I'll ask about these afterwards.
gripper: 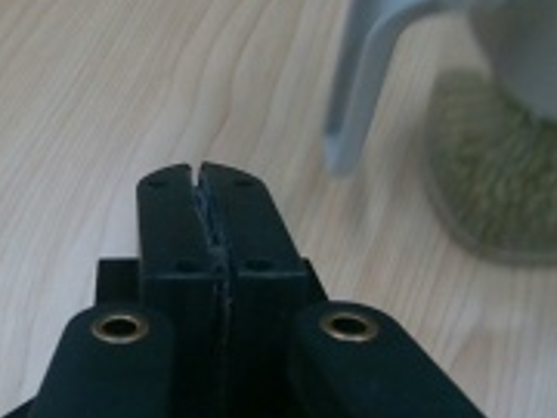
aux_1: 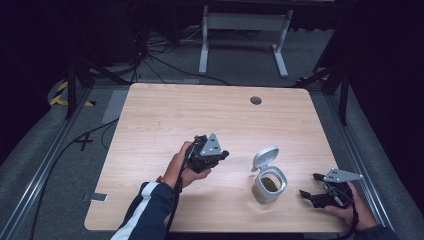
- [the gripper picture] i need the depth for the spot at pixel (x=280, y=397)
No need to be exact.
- Close to 3 inches.
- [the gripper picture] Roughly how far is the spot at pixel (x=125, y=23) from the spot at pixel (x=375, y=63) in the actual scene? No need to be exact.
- Approximately 6 inches.
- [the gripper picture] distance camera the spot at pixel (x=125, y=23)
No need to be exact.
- The spot at pixel (x=125, y=23) sits about 12 inches away.
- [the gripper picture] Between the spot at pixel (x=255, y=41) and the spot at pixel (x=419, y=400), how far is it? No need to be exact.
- That's roughly 10 inches.
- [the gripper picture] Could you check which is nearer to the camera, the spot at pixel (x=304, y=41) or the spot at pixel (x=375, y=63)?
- Going with the spot at pixel (x=375, y=63).
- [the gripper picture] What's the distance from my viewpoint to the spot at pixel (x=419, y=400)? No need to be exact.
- Maybe 3 inches.
